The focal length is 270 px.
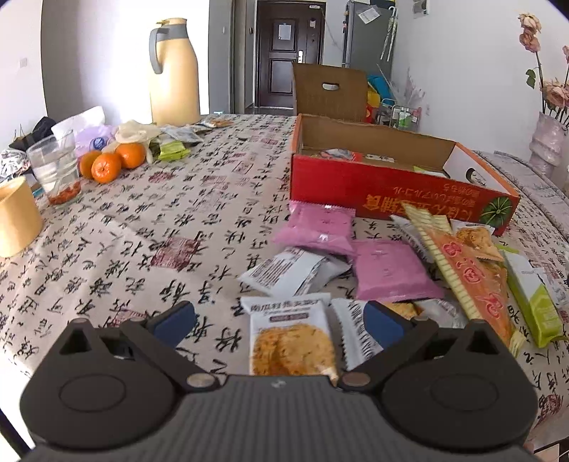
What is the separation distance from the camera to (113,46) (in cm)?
201.6

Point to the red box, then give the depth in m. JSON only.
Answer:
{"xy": [391, 185], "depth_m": 0.272}

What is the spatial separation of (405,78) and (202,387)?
281.9 cm

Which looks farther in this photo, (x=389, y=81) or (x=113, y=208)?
(x=389, y=81)

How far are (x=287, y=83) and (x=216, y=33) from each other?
2140 mm

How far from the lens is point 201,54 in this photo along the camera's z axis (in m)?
2.174

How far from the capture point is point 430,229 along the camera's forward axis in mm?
218

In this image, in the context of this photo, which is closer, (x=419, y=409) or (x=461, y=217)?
(x=419, y=409)

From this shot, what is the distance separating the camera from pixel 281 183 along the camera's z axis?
37.0 centimetres

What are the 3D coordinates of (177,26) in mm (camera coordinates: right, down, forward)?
(-258, -534, 474)

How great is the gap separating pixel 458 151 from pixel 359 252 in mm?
383

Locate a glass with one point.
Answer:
(57, 171)

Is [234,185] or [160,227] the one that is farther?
[234,185]

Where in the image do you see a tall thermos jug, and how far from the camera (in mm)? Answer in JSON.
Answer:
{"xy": [174, 75], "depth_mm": 535}

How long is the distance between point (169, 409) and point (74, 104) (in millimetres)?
4084

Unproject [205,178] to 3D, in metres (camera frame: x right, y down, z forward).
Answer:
(-0.111, -0.088, 0.376)

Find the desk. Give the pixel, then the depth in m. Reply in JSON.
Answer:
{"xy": [142, 249], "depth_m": 0.244}

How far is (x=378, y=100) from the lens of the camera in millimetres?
2245

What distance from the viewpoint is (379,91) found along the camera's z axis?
7.524ft

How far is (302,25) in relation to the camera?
11.413 feet

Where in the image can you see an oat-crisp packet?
(291, 338)

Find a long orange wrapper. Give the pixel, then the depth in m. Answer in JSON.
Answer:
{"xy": [469, 277], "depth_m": 0.178}

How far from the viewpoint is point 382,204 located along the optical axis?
11.48 inches
